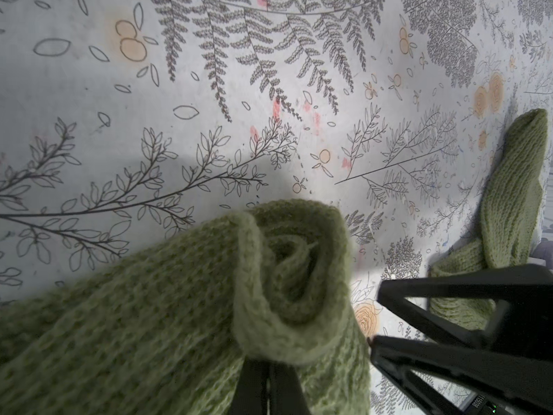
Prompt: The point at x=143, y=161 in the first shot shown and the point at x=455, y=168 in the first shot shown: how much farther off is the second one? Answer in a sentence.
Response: My estimate is 15.1 cm.

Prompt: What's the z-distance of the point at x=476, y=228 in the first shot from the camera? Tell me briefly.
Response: 29.1 cm or so.

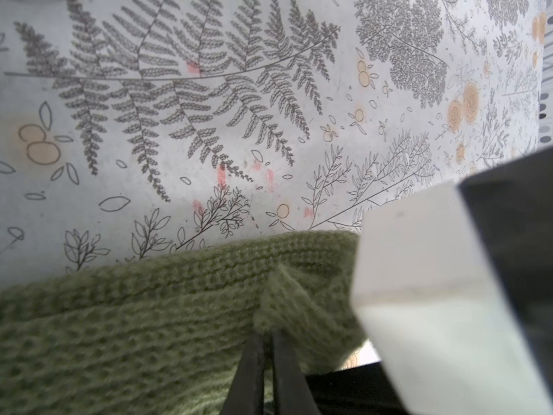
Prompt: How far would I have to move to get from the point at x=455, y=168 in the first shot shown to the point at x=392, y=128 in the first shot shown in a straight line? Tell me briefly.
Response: Around 11.4 cm, point to point.

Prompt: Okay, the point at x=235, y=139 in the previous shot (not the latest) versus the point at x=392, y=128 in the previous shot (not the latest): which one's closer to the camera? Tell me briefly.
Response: The point at x=235, y=139 in the previous shot (not the latest).

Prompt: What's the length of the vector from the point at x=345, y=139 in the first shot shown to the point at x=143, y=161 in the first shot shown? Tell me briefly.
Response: Roughly 11.8 cm in a straight line.

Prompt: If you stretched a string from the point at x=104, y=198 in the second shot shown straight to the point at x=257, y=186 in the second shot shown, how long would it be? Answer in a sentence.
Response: I'd say 7.0 cm.

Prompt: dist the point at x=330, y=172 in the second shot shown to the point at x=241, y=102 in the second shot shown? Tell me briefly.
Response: roughly 7.2 cm

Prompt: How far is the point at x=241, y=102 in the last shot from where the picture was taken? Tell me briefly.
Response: Maybe 11.9 cm.

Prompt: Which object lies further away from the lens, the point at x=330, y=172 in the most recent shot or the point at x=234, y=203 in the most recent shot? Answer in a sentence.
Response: I think the point at x=330, y=172 in the most recent shot.

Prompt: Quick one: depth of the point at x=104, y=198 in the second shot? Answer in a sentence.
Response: The camera is 9.0 cm from the point at x=104, y=198 in the second shot.

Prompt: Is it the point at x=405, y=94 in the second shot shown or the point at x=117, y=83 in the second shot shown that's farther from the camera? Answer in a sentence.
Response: The point at x=405, y=94 in the second shot shown lies farther out.

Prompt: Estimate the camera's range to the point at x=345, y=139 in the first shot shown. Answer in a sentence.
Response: It's 15.3 cm away.

